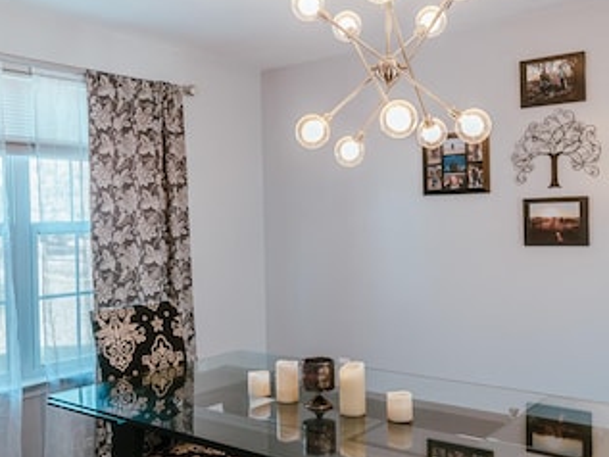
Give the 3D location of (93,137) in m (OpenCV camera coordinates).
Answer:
(-1.11, -0.48, 3.47)

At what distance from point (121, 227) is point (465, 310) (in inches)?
77.5

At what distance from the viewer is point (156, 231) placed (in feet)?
12.4

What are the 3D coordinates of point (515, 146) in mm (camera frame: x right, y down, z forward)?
(1131, -438, 3603)

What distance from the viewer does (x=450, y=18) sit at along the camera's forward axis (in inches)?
139

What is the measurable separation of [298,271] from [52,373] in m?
1.74

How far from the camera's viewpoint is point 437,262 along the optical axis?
12.8 feet

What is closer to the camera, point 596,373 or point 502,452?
point 502,452

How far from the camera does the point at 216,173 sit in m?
4.30

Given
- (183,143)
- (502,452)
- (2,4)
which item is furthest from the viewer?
(183,143)

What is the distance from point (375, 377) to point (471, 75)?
1.91m

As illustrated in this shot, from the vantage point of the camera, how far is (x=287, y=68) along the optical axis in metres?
4.52

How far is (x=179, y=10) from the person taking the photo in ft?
11.0

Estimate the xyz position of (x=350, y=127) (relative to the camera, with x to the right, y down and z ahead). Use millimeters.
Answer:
(289, -639, 4228)

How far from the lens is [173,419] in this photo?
2.22 metres

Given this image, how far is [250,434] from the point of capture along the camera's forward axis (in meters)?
2.06

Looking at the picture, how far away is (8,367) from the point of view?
314 cm

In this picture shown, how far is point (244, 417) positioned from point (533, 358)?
1.96 m

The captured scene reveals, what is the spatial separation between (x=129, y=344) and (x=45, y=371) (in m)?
0.79

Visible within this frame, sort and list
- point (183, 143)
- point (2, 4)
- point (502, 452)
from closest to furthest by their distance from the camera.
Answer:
point (502, 452)
point (2, 4)
point (183, 143)

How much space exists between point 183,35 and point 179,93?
0.33m

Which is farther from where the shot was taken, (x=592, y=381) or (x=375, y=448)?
(x=592, y=381)
